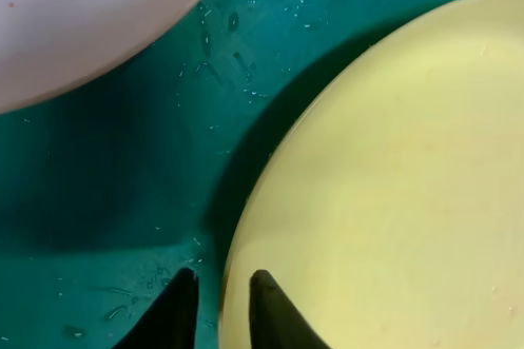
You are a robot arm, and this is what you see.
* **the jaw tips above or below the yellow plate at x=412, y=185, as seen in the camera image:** below
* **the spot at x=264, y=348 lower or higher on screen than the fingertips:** lower
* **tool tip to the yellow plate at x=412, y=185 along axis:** 3.5 cm
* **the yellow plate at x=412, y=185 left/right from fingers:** right 6.8 cm
